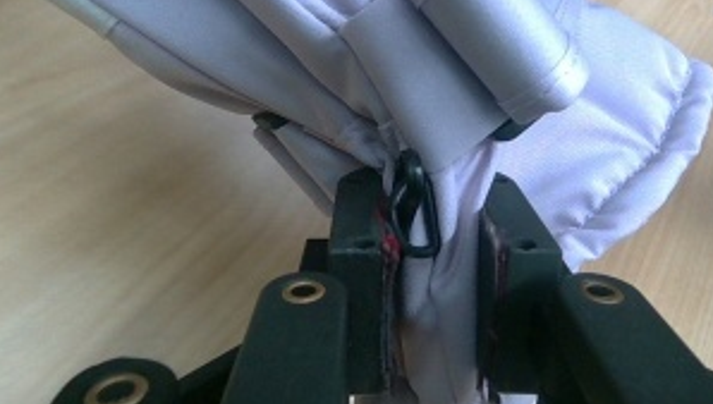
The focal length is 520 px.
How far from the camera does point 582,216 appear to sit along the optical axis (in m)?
0.109

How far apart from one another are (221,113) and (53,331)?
0.108 m

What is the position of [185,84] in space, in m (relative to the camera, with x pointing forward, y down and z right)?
(0.108, -0.024, -0.035)

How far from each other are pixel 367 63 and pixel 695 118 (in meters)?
0.088

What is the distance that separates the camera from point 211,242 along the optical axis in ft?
0.670

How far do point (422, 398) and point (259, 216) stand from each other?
0.433 feet

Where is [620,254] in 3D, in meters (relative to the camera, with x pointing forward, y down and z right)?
(0.248, 0.026, 0.129)

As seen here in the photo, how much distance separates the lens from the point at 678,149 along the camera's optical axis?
116 millimetres

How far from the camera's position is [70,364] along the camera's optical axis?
0.174 metres

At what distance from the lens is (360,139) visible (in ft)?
0.315

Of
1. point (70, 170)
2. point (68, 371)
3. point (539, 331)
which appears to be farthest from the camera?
point (70, 170)

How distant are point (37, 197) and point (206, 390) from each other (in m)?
0.164

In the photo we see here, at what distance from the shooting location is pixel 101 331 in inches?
7.12

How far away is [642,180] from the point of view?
111 millimetres

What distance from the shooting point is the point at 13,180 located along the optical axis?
0.648 feet

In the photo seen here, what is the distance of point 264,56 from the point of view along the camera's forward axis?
98mm

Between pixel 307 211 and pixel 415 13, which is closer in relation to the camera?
pixel 415 13

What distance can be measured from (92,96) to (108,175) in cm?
3.9

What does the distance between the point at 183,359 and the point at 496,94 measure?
14.9 cm

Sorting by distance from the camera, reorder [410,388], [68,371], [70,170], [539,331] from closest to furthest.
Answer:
[539,331], [410,388], [68,371], [70,170]

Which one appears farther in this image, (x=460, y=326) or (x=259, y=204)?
(x=259, y=204)

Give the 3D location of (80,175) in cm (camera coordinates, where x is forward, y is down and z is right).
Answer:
(20.4, -1.0, -10.7)

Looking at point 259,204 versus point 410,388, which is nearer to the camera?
point 410,388
